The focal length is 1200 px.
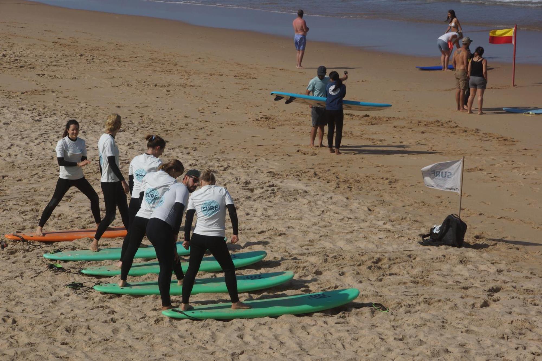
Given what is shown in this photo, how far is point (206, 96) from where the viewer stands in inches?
1267

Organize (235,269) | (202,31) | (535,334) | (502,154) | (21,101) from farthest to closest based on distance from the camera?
(202,31)
(21,101)
(502,154)
(235,269)
(535,334)

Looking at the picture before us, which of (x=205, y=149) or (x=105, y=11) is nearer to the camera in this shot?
(x=205, y=149)

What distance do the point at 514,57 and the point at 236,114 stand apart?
9.22m

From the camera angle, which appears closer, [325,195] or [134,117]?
[325,195]

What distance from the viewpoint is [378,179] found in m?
21.8

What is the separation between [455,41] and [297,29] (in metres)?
5.19

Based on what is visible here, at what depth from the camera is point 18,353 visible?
1057 centimetres

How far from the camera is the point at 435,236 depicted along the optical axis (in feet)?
53.2

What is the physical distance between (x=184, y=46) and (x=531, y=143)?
2134 centimetres

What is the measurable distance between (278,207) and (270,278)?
5.25m

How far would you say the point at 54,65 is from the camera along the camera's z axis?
3672cm

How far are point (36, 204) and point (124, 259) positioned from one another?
21.0 ft

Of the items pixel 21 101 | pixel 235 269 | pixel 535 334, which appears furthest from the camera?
pixel 21 101

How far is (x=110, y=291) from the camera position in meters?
13.2

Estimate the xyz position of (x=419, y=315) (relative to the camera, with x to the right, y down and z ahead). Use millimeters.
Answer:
(1538, 1397, 12422)

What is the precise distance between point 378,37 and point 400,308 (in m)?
39.4

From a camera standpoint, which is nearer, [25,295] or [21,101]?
[25,295]

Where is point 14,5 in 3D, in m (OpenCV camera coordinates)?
(-13.40, -9.14, 62.91)

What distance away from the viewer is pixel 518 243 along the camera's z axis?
54.7 ft

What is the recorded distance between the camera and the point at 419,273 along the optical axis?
1459cm

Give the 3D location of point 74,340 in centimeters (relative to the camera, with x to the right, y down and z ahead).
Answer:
(-182, 148, 1110)

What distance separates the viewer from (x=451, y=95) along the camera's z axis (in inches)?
1325
